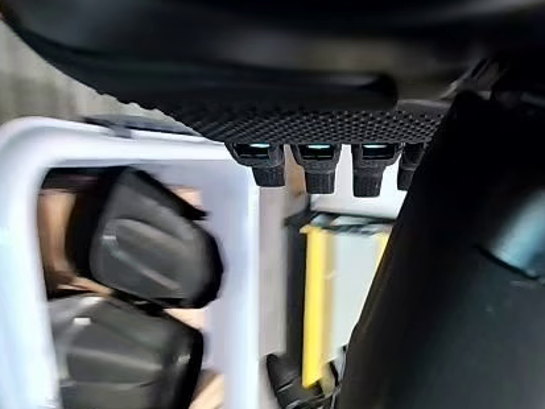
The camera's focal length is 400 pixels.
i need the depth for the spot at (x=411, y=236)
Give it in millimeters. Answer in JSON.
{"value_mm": 70}

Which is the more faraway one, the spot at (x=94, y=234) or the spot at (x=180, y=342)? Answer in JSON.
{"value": "spot at (x=180, y=342)"}

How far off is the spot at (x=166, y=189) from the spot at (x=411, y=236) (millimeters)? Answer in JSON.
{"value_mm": 514}

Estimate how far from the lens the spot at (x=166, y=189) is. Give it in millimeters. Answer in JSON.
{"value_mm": 558}

